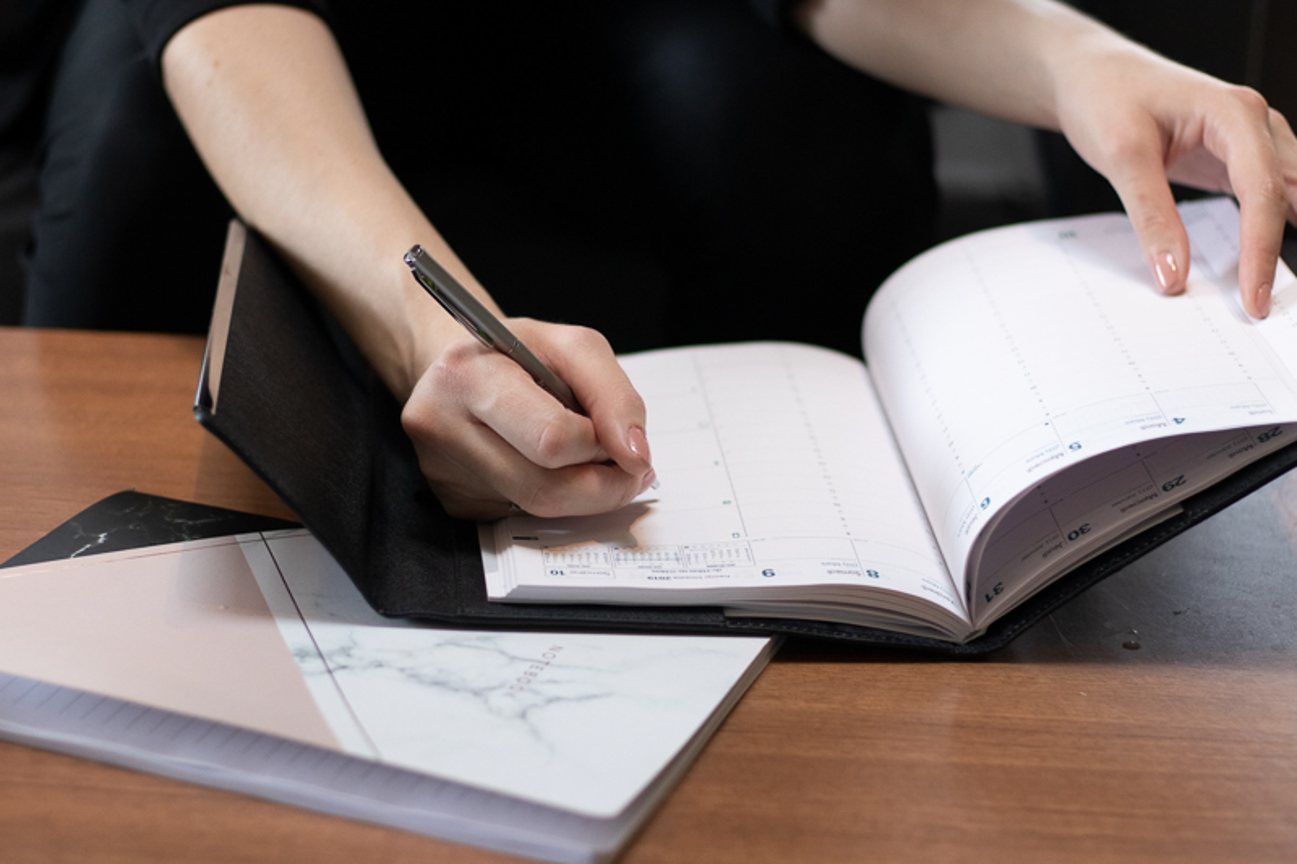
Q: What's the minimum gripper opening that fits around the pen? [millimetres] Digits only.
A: 9
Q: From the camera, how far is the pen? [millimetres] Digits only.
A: 444
